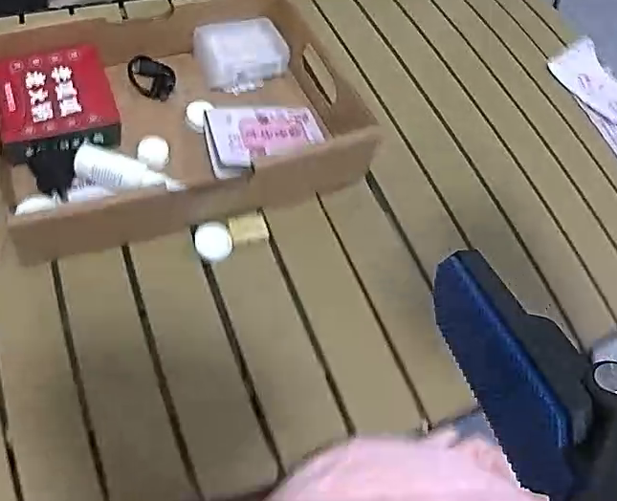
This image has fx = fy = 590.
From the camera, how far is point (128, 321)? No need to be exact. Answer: Around 42 cm
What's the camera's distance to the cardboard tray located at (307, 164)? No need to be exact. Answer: Around 47 cm
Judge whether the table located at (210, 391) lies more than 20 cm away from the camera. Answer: Yep
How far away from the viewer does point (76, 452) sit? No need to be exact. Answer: Around 37 cm
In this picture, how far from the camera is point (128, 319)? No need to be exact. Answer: Around 42 cm
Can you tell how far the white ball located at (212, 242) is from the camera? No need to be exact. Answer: Around 46 cm
